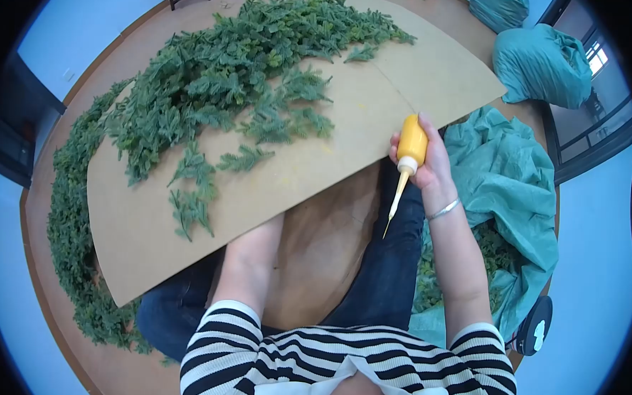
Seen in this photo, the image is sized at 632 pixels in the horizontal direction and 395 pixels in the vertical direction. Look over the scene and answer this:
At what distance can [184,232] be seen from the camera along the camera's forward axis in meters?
0.31

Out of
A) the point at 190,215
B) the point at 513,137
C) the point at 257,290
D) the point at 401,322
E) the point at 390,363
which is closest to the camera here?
the point at 390,363

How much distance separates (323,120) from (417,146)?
0.510ft

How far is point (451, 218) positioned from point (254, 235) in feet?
0.99

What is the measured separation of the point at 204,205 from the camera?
0.31 meters

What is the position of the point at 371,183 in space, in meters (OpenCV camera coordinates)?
(0.164, -0.043, 0.639)

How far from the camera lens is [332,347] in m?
0.24

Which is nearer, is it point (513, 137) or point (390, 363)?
point (390, 363)

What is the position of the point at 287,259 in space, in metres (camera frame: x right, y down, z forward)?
(-0.076, 0.166, 0.569)

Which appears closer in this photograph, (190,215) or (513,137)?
(190,215)

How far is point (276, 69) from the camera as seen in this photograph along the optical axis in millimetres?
372

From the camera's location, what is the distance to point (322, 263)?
1.866ft

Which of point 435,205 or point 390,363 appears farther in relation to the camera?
point 435,205

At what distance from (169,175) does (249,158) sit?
0.576 feet

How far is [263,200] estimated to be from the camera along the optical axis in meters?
0.34

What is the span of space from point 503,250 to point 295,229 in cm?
68.1

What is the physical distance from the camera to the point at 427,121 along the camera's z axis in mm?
294

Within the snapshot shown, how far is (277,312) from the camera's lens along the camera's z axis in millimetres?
525

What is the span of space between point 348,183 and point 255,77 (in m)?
0.40

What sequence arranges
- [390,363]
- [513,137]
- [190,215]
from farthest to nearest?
[513,137]
[190,215]
[390,363]

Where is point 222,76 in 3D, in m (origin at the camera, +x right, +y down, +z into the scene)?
(-0.153, -0.201, 0.297)

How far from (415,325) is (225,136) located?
649 mm

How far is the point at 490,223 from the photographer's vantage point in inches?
21.60
